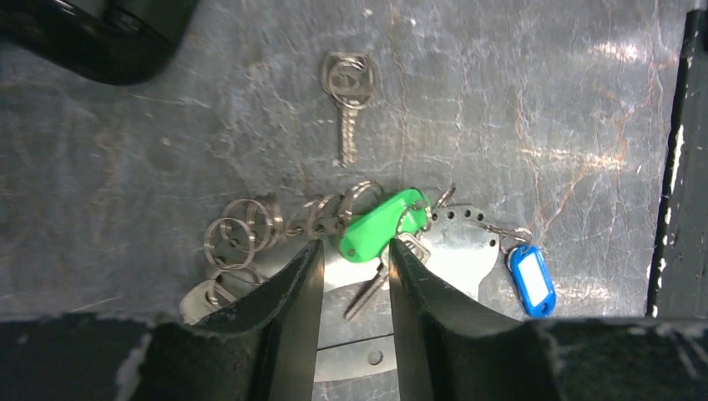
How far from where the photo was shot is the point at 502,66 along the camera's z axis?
196 mm

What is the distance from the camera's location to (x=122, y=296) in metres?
0.15

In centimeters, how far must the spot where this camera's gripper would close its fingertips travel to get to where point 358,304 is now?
4.6

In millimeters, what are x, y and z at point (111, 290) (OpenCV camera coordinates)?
(-103, 37, 148)

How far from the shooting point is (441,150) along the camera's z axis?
18.9 centimetres

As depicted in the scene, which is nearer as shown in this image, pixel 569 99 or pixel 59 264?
pixel 59 264

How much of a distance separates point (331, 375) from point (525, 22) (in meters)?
0.21

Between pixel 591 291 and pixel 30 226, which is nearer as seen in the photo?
pixel 30 226

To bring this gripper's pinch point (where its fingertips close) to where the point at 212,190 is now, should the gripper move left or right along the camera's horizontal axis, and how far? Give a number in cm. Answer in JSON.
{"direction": "left", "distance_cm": 6.2}

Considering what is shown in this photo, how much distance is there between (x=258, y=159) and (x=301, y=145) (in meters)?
0.02

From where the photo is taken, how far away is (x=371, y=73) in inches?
6.74

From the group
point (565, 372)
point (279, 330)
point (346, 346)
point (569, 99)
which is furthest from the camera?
point (569, 99)

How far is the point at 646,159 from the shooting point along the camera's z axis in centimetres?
23.4

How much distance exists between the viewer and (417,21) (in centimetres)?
18.0

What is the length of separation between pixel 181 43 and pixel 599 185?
242 millimetres

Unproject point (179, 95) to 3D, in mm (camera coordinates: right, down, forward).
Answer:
(-75, -44, 150)

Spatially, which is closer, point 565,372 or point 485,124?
point 565,372

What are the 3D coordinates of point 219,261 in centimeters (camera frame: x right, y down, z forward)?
(-6.2, 2.6, 15.9)

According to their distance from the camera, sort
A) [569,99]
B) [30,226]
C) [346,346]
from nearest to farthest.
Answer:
[30,226]
[346,346]
[569,99]

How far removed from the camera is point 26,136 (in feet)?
0.45

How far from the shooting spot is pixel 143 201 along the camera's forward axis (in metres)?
0.15

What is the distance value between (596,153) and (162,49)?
0.781 ft

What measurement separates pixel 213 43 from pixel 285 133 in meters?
0.05

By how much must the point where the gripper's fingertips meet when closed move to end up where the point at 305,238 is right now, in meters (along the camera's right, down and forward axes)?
(-0.023, -0.001, 0.019)

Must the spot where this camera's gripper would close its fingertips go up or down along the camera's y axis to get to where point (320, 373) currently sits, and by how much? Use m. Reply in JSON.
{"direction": "down", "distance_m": 0.066}

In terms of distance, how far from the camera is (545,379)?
33 mm

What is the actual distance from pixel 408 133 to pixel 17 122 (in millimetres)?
161
